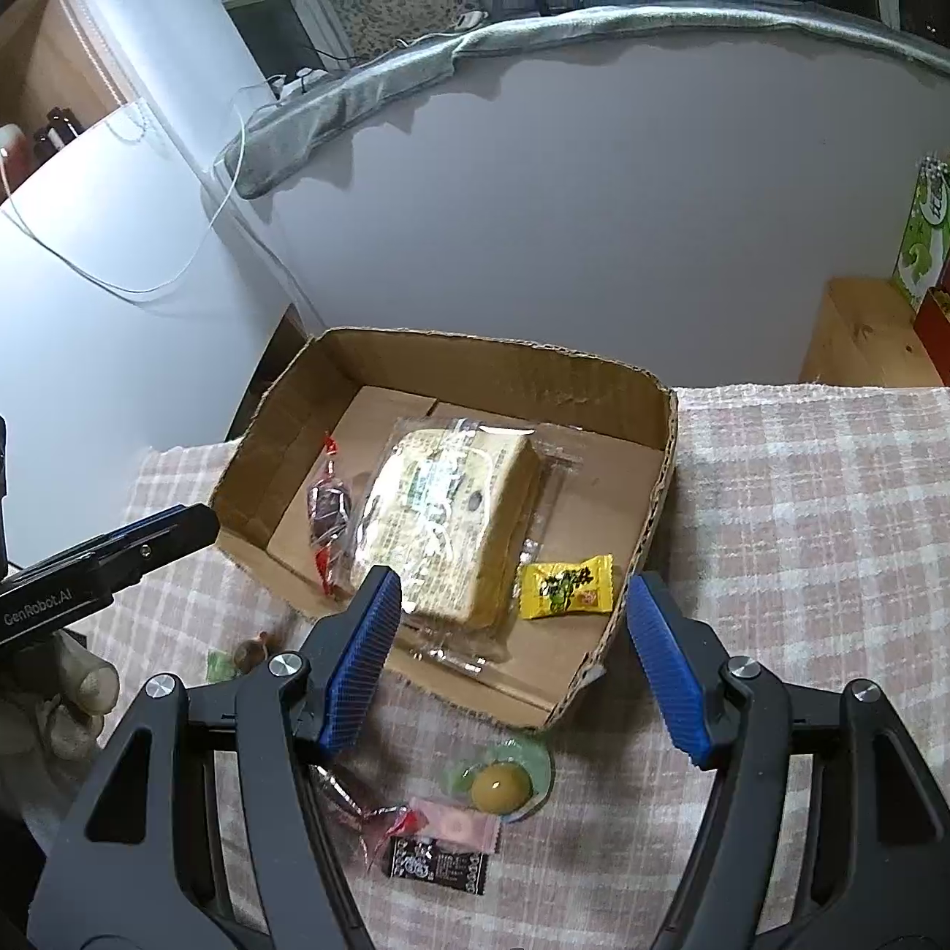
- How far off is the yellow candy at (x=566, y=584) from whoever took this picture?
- The yellow candy at (x=566, y=584) sits about 0.215 metres away.
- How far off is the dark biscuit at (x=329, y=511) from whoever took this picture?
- The dark biscuit at (x=329, y=511) sits about 0.247 metres away.
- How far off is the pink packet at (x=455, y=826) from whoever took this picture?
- The pink packet at (x=455, y=826) sits about 0.171 metres away.
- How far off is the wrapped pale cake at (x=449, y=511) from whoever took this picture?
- The wrapped pale cake at (x=449, y=511) sits about 0.228 metres away.
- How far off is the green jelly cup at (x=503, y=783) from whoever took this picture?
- The green jelly cup at (x=503, y=783) sits about 0.175 metres away.
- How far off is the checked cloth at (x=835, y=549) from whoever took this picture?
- The checked cloth at (x=835, y=549) sits about 0.193 metres away.
